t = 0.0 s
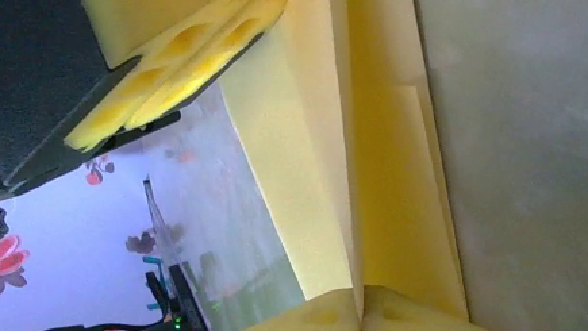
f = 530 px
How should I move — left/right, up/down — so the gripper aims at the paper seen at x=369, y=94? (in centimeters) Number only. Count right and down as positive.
[0.1, -3.9]
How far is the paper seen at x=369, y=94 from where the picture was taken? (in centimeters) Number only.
8.5
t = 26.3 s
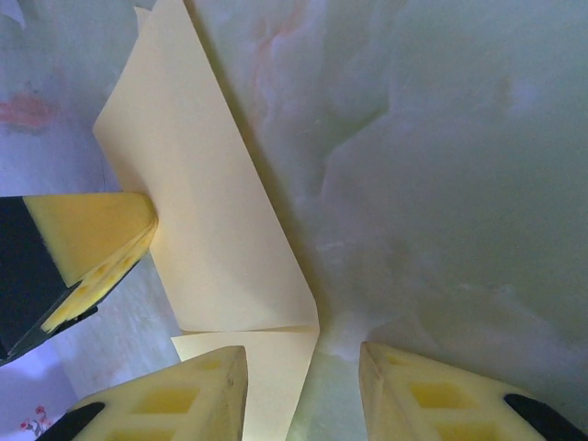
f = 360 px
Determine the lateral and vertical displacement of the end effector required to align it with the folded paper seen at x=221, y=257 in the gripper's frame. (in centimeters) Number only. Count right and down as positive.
[-2.9, -0.7]
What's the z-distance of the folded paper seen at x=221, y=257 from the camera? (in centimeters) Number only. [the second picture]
12.7
